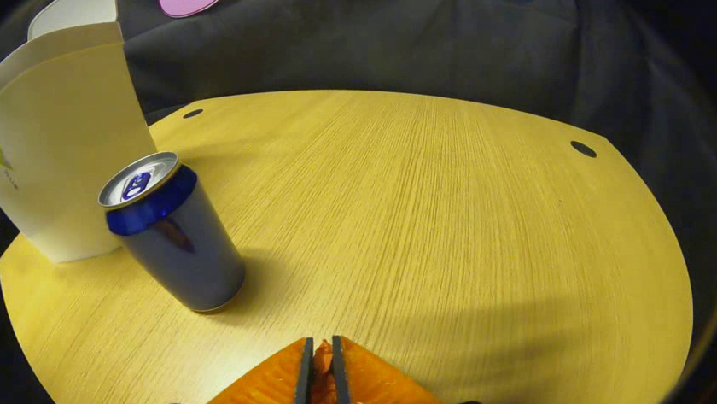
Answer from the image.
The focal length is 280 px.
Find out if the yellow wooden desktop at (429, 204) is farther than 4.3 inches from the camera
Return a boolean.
true
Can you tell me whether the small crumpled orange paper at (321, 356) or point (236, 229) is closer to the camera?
the small crumpled orange paper at (321, 356)
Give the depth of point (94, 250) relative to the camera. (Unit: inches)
7.7 inches
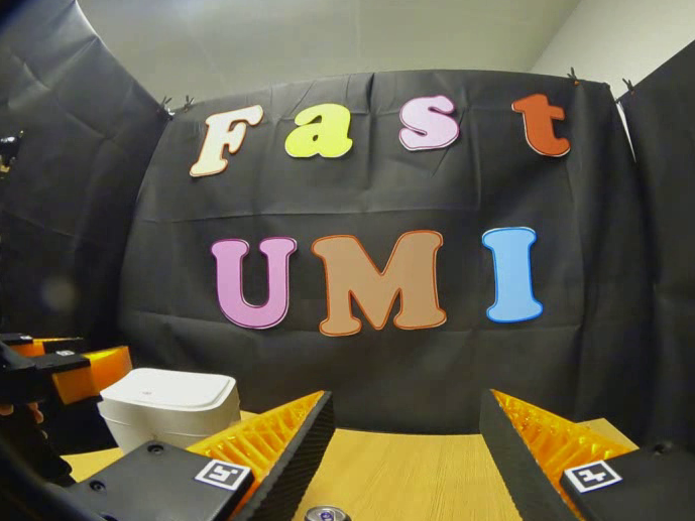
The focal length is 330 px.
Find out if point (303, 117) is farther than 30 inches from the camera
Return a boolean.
true
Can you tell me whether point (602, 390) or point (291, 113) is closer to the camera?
point (602, 390)
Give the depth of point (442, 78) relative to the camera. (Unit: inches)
40.9 inches
